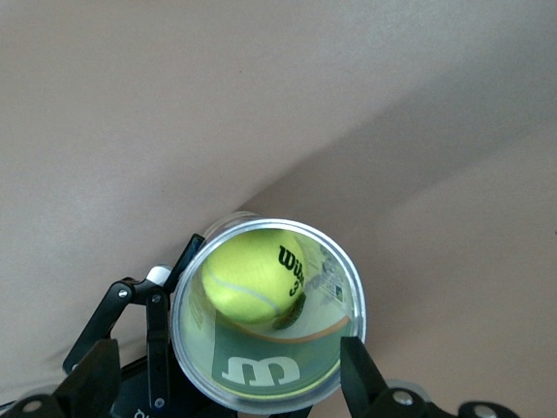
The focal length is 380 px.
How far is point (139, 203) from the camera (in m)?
0.35
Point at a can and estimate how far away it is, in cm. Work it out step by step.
Pixel: (256, 369)
Opposite edges: (220, 404), (315, 229)
Apparent span = √((315 - 220)² + (404 - 229)²) = 199 px
Real span ≈ 9.2 cm
Depth = focal length × real span / apparent span = 380 × 9.2 / 199 = 17.6 cm
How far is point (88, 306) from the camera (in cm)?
38.2
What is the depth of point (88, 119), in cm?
33.4
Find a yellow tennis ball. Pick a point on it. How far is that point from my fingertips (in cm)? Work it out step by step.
Where the fingertips would meet: pixel (230, 343), depth ≈ 16.4 cm
Yellow tennis ball: pixel (254, 275), depth ≈ 20.0 cm
Ahead = object depth - fingertip depth = 20.0 - 16.4 = 3.6 cm
Right of the fingertips ≈ 1.0 cm
Down from the fingertips ≈ -2.3 cm
Straight-line distance = √(ahead² + right² + down²) = √(3.6² + 1.0² + (-2.3)²) = 4.4 cm
